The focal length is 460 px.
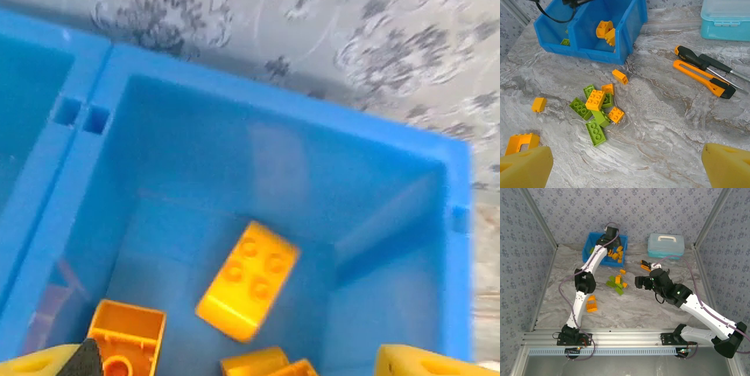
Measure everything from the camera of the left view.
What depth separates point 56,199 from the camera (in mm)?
149

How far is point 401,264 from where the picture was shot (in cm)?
20.1

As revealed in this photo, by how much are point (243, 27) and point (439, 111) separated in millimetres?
126

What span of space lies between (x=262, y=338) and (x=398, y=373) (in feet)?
0.587

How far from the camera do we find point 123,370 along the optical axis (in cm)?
19.3

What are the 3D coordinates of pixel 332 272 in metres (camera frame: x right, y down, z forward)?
(0.049, 0.050, 0.274)

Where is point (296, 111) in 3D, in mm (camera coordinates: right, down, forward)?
(18, -30, 184)

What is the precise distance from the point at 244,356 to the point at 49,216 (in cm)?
12.7

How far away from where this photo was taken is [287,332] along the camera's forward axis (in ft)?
0.839

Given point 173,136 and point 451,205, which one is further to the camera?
point 173,136

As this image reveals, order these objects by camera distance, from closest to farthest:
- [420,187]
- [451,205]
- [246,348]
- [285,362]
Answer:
1. [451,205]
2. [420,187]
3. [285,362]
4. [246,348]

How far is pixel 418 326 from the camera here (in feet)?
0.573

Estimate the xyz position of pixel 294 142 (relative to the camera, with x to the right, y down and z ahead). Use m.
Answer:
(0.019, -0.019, 0.197)

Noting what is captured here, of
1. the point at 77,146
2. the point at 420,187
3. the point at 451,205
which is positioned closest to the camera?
the point at 77,146

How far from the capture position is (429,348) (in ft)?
0.539

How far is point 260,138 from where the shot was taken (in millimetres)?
199

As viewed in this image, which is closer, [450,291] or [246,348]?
[450,291]

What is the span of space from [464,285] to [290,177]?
9.0 cm

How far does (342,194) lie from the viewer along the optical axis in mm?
227

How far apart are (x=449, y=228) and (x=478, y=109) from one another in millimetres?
114

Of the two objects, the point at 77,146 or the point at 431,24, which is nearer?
the point at 77,146

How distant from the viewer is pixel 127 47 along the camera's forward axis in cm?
17.9

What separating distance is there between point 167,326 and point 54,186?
121 millimetres
